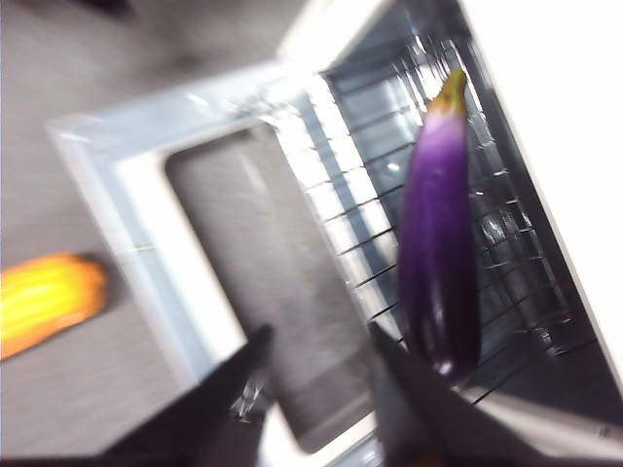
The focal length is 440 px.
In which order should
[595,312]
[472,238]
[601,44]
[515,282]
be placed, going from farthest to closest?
1. [515,282]
2. [472,238]
3. [595,312]
4. [601,44]

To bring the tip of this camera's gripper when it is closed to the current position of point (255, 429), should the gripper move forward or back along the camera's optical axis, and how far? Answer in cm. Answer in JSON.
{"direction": "back", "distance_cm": 2.2}

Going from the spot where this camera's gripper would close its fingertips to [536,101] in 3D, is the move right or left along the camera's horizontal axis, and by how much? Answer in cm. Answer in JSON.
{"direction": "right", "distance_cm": 8.7}

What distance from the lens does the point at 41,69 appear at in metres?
0.287

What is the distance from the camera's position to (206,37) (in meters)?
0.331

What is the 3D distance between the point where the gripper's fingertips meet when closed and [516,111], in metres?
0.132

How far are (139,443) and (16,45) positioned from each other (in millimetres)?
312

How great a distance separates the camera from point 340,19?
24.9cm

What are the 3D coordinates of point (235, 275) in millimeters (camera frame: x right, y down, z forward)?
(-63, 32, 326)

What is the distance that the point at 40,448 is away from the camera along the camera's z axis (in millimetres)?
271

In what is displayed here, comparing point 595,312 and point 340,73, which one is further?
point 340,73

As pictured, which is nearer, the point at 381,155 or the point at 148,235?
the point at 148,235

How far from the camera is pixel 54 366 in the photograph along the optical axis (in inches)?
10.94

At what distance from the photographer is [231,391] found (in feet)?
0.273

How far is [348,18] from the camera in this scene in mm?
244

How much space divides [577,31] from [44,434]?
355 millimetres

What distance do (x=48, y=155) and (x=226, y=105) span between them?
4.69 inches

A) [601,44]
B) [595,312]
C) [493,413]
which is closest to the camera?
[601,44]

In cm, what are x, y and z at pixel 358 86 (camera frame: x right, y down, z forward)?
(3.1, -11.5, 34.7)

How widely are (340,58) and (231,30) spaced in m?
0.108

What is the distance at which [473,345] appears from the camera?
261 millimetres

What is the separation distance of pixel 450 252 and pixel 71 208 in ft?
0.794

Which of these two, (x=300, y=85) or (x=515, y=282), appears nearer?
(x=300, y=85)

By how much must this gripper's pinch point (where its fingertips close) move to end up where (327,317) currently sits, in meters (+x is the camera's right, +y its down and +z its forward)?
(0.006, 0.039, 0.229)

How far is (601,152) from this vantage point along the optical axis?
7.01 inches

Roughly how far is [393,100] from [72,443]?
33.4 cm

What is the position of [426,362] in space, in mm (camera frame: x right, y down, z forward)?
(63, 77, 259)
